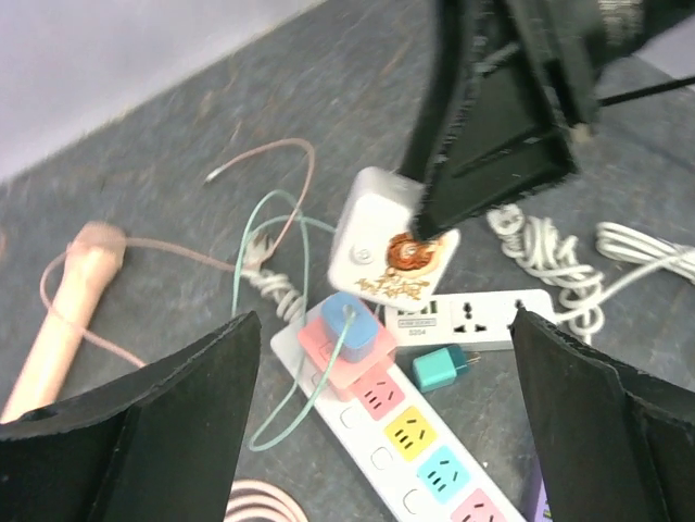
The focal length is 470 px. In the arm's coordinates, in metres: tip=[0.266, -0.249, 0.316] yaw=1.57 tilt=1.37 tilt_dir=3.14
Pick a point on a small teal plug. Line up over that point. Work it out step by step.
Small teal plug: at (439, 367)
Spot straight below the gripper: (386, 441)
Gap right in the picture ≈ 0.046 m
Gap up in the picture ≈ 0.060 m
Picture right, in the arm's axes = (cos(yaw), sin(yaw)) = (cos(1.57), sin(1.57)) = (0.001, 1.000)
Picture up, in the arm's axes = (-sin(yaw), cos(yaw)) = (-1.000, 0.001)
Move = gap right × picture right + gap up × picture up = 0.046 × (0.001, 1.000) + 0.060 × (-1.000, 0.001) = (-0.060, 0.046) m
New position = tip + move = (0.266, -0.249) + (-0.060, 0.046) = (0.206, -0.203) m
Distance to move = √((-0.060)² + 0.046²) = 0.076 m
Lined up before the move (within 0.02 m)? 0.076 ≥ 0.02, so no
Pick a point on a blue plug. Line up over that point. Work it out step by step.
Blue plug: at (348, 323)
Spot straight below the gripper: (386, 441)
Gap right in the picture ≈ -0.027 m
Gap up in the picture ≈ 0.062 m
Picture right, in the arm's axes = (cos(yaw), sin(yaw)) = (cos(1.57), sin(1.57)) = (0.001, 1.000)
Picture up, in the arm's axes = (-sin(yaw), cos(yaw)) = (-1.000, 0.001)
Move = gap right × picture right + gap up × picture up = -0.027 × (0.001, 1.000) + 0.062 × (-1.000, 0.001) = (-0.062, -0.027) m
New position = tip + move = (0.266, -0.249) + (-0.062, -0.027) = (0.204, -0.276) m
Distance to move = √((-0.062)² + (-0.027)²) = 0.068 m
Lined up before the move (within 0.02 m)? 0.068 ≥ 0.02, so no
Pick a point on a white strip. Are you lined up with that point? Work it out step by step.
White strip: at (469, 319)
Spot straight below the gripper: (386, 441)
Gap right in the picture ≈ 0.077 m
Gap up in the picture ≈ 0.108 m
Picture right, in the arm's axes = (cos(yaw), sin(yaw)) = (cos(1.57), sin(1.57)) = (0.001, 1.000)
Picture up, in the arm's axes = (-sin(yaw), cos(yaw)) = (-1.000, 0.001)
Move = gap right × picture right + gap up × picture up = 0.077 × (0.001, 1.000) + 0.108 × (-1.000, 0.001) = (-0.108, 0.077) m
New position = tip + move = (0.266, -0.249) + (-0.108, 0.077) = (0.158, -0.172) m
Distance to move = √((-0.108)² + 0.077²) = 0.133 m
Lined up (within 0.02 m)? 0.133 ≥ 0.02, so no
